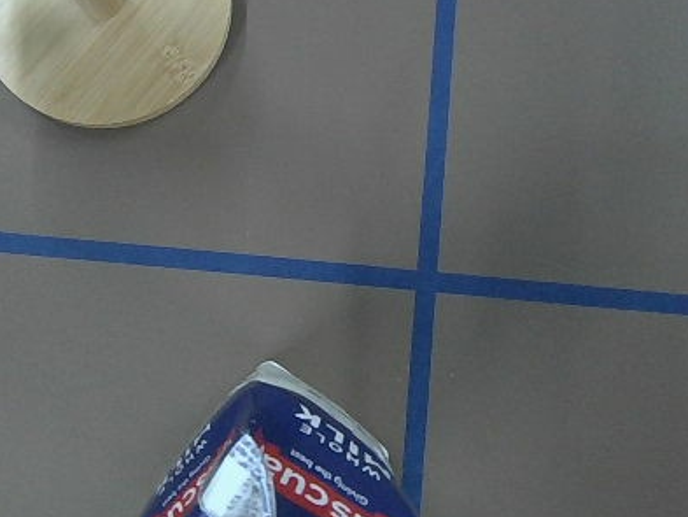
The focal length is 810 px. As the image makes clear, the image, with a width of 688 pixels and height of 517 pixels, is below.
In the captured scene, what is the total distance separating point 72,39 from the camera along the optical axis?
0.39m

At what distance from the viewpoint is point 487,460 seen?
39.8 centimetres

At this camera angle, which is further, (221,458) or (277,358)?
(277,358)

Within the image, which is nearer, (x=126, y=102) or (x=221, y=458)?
(x=221, y=458)

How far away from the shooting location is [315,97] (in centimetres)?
40.7

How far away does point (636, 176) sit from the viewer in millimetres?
412

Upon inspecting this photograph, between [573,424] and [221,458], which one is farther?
[573,424]

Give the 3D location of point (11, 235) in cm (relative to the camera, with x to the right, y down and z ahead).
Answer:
(-16.4, -1.1, 39.5)

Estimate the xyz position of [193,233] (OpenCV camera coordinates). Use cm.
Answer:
(-7.4, -1.2, 39.9)

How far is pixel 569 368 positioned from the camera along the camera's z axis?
403mm

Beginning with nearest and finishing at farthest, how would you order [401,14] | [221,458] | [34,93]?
[221,458] → [34,93] → [401,14]

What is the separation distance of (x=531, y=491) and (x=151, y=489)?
181mm

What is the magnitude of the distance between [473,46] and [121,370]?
0.24 meters

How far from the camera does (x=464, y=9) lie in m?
0.41

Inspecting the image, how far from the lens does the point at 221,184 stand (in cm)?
40.1

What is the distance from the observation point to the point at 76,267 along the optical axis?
395mm

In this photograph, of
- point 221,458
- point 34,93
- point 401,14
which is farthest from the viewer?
point 401,14

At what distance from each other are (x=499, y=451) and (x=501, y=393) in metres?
0.03

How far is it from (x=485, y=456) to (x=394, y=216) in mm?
123

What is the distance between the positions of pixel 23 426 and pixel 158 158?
145mm

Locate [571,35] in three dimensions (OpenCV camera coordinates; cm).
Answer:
(11.6, -11.3, 41.6)

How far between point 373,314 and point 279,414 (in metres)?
0.15

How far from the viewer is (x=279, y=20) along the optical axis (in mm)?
409
